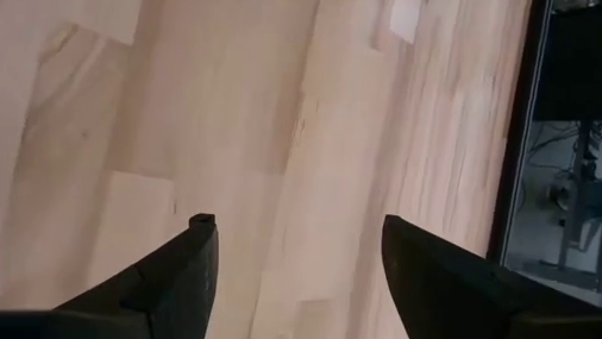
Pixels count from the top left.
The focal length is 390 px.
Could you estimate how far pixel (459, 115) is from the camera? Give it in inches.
19.0 inches
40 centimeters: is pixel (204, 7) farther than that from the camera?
no
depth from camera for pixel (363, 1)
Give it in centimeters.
35.7 centimeters
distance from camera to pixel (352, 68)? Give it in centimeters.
35.6 centimeters
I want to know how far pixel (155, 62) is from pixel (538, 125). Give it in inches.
22.5 inches
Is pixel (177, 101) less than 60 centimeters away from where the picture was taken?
yes
